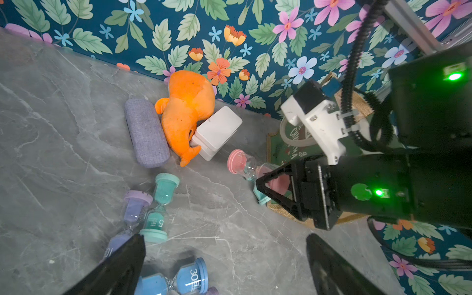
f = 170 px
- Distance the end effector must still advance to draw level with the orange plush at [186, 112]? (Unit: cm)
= 29.2
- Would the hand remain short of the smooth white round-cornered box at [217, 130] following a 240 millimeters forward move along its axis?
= yep
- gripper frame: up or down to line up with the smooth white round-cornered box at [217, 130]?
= down
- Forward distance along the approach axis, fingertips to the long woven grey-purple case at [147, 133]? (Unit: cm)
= 23.6
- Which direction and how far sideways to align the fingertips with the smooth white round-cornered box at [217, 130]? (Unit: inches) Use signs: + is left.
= 1.0
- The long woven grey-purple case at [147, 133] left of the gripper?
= yep
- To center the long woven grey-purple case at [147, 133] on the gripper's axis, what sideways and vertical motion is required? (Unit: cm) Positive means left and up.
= [15.7, -3.2]
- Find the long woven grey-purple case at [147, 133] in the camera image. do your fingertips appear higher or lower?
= lower
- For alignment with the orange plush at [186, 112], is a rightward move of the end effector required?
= nope
